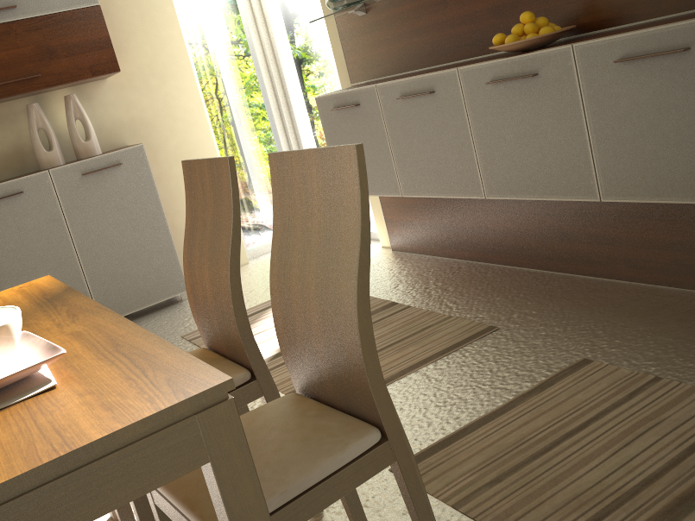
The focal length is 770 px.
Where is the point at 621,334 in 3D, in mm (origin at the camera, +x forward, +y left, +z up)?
(2778, -983, -265)

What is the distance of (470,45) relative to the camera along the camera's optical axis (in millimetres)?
3538

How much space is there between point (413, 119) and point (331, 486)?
2360mm

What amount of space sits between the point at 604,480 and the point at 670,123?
45.1 inches

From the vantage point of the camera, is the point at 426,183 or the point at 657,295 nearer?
the point at 657,295

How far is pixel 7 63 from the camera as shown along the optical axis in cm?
418

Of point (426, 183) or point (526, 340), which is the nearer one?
point (526, 340)

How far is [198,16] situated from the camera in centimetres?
518

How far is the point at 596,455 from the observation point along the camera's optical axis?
6.82 ft

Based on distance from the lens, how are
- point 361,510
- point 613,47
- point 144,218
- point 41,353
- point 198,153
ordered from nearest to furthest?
point 41,353
point 361,510
point 613,47
point 144,218
point 198,153

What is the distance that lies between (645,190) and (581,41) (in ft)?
1.81

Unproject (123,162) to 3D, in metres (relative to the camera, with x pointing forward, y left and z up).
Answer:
(4.56, 1.34, 0.59)

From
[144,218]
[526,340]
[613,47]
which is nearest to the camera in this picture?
[613,47]

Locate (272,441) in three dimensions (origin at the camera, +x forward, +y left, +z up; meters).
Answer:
(1.54, 0.15, -0.36)

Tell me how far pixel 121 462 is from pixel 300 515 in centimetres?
50

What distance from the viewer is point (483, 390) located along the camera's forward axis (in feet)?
8.60

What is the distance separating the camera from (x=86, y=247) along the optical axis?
177 inches

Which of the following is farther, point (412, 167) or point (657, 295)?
point (412, 167)

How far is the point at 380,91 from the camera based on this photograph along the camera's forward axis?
3.66m

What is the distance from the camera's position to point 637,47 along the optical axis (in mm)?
2419

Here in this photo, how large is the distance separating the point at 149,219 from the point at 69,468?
3834 mm

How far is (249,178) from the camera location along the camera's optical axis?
5.49m

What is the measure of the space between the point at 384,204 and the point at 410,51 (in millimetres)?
1029
